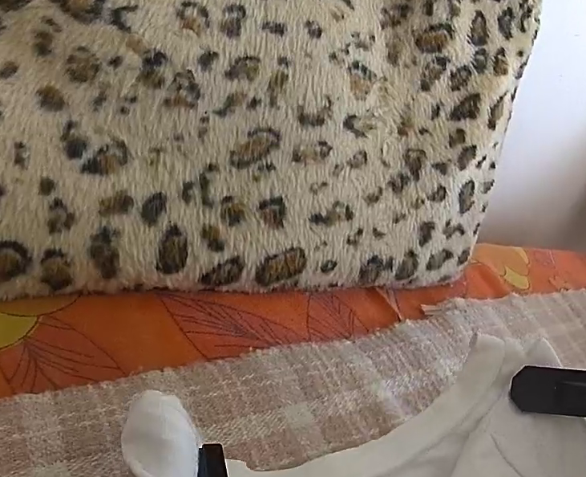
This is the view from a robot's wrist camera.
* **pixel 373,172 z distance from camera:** 0.25m.
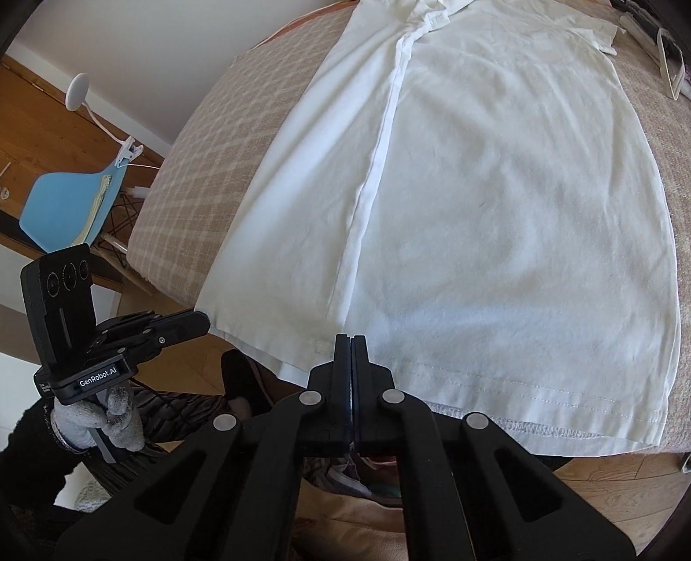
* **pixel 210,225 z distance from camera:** 0.24m.
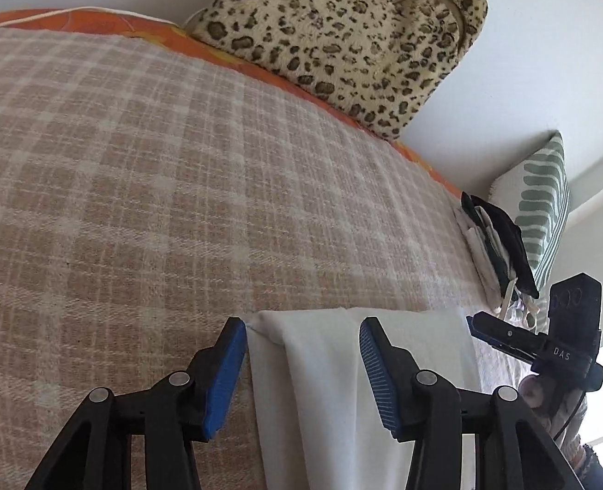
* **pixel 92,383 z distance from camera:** 0.08m.
